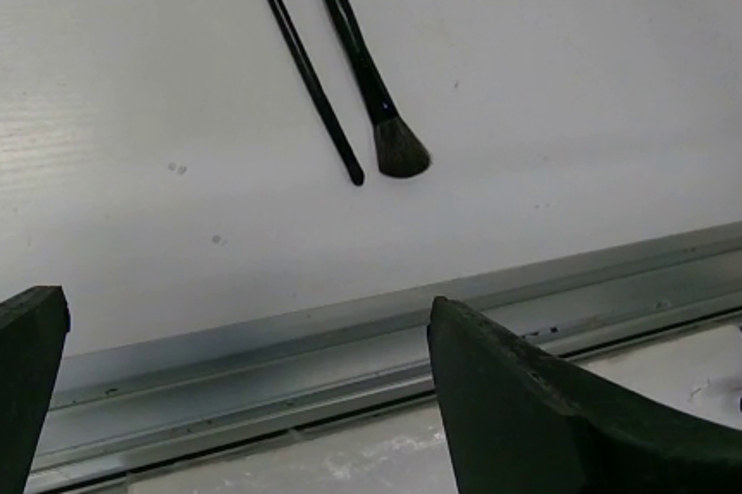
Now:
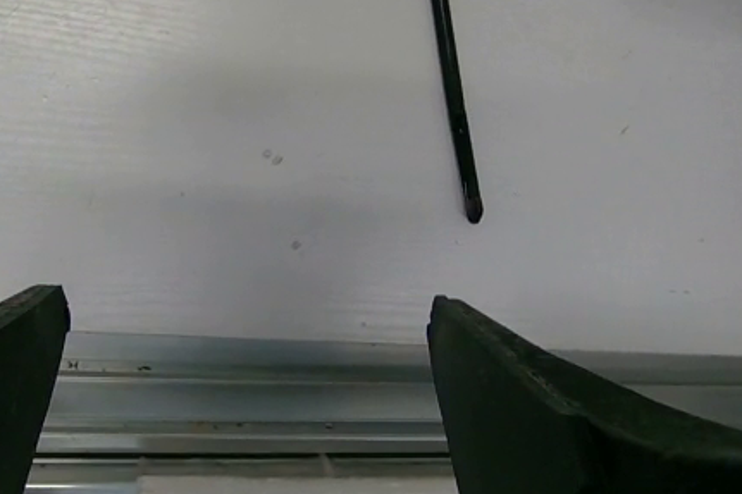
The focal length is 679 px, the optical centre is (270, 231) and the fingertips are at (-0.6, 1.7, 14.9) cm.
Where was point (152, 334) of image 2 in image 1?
[110, 352]
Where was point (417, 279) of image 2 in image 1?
[328, 245]
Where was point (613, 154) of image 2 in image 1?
[454, 105]
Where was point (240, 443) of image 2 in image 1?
[214, 437]
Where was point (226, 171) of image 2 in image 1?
[139, 189]
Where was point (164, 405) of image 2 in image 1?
[136, 419]
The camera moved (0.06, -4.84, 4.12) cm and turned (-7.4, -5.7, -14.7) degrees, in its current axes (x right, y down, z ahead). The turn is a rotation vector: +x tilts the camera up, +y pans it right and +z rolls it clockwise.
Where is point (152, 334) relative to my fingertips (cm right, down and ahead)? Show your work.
In image 1: (110, 352)
Lens distortion: small
With the camera's turn undone = (110, 352) rotated by (7.4, 5.7, 14.7) degrees = (167, 228)
Parallax in y = 228 - 334 = -106 px
Pixels from centre = 228 - 231 = -3 px
Depth = (focal length × move down - pixels from centre × move ahead) / parallax = (679 × (-4.84) - (-3) × 4.12) / (-106) = (-3286.36 - (-12.36)) / (-106) = -3274 / (-106) = 30.9 cm
Right of the camera = (x - centre x) × depth / focal length = (152 - 270) × 30.9 / 679 = -5.4 cm
Down from the camera = (y - centre y) × depth / focal length = (334 - 231) × 30.9 / 679 = 4.7 cm
From the fingertips = (right, down, depth) - fingertips = (-5.4, 4.7, 30.9) - (-0.6, 1.7, 14.9) = (-4.8, 3.0, 16.0) cm
Between the fingers? no
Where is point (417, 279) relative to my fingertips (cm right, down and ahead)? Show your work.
In image 1: (328, 245)
Lens distortion: small
With the camera's turn undone = (328, 245) rotated by (7.4, 5.7, 14.7) degrees = (402, 181)
Parallax in y = 181 - 279 = -98 px
Pixels from centre = 181 - 231 = -50 px
Depth = (focal length × move down - pixels from centre × move ahead) / parallax = (679 × (-4.84) - (-50) × 4.12) / (-98) = (-3286.36 - (-206)) / (-98) = -3080.36 / (-98) = 31.4 cm
Right of the camera = (x - centre x) × depth / focal length = (417 - 270) × 31.4 / 679 = 6.8 cm
Down from the camera = (y - centre y) × depth / focal length = (279 - 231) × 31.4 / 679 = 2.2 cm
From the fingertips = (right, down, depth) - fingertips = (6.8, 2.2, 31.4) - (-0.6, 1.7, 14.9) = (7.4, 0.5, 16.5) cm
Between the fingers? no
